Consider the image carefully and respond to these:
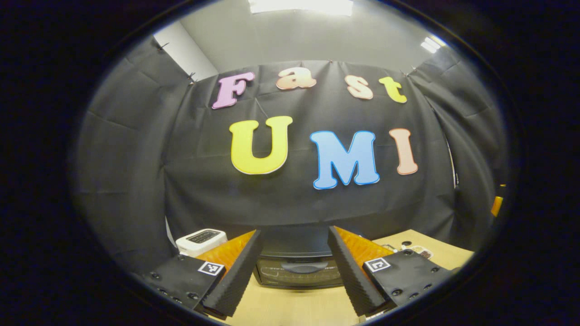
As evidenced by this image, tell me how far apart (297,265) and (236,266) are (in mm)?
305

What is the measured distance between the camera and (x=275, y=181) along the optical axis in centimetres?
69.6

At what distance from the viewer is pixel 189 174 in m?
0.693

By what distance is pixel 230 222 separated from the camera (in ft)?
2.188

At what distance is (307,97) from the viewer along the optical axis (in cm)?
77.2

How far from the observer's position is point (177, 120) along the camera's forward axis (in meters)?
0.750

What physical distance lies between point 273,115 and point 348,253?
0.791m

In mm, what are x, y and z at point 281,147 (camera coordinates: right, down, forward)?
(-46, -105, 713)

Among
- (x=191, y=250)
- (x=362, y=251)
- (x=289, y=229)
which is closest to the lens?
(x=362, y=251)

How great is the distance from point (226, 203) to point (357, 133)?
82.3 cm

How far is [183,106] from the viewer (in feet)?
2.567

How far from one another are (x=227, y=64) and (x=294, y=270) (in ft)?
8.285

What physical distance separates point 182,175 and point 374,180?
1085mm

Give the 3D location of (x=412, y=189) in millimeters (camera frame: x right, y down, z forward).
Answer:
(750, 162, 644)

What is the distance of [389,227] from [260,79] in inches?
52.85

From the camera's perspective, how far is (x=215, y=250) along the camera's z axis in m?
0.090

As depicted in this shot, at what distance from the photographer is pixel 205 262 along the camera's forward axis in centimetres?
6.4

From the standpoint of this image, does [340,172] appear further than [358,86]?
No

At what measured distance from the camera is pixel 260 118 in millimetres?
756

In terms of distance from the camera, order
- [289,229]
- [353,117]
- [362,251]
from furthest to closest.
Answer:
[353,117] → [289,229] → [362,251]

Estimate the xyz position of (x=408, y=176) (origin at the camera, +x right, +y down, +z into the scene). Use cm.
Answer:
(71.7, 6.9, 65.9)

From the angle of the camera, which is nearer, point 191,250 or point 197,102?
point 191,250
